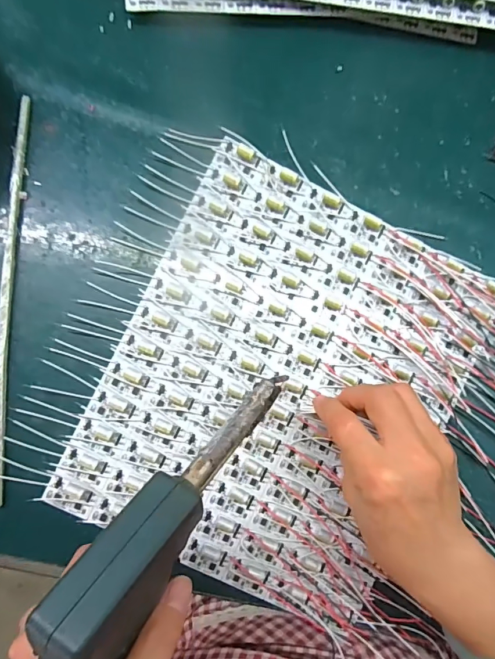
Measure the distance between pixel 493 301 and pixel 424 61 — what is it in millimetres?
187

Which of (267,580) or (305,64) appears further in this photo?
(305,64)

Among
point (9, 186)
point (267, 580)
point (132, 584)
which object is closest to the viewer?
point (132, 584)

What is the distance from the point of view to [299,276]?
318mm

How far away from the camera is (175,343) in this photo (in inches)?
12.07

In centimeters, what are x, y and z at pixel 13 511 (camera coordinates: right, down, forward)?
(-16.2, 12.8, 28.4)

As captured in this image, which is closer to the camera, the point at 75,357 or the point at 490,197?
the point at 75,357

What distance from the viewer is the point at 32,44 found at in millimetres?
333

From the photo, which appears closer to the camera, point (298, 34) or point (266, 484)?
point (266, 484)

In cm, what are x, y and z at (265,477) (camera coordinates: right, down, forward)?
(1.3, 11.1, 29.5)

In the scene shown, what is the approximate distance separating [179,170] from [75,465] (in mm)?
223

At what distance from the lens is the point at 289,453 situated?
0.298 m

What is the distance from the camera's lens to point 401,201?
0.331 metres

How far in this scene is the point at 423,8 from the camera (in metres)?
0.329

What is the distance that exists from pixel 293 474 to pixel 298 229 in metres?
0.180

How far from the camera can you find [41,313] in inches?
12.10

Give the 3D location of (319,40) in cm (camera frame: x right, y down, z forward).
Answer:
(5.4, -20.4, 34.0)

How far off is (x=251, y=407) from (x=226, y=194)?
0.544 feet

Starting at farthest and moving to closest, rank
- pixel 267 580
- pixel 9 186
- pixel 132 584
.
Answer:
pixel 9 186
pixel 267 580
pixel 132 584

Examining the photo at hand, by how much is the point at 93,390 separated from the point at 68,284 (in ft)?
0.249

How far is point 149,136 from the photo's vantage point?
1.077 feet

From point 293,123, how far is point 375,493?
0.267 meters

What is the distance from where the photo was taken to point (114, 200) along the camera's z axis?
320 millimetres
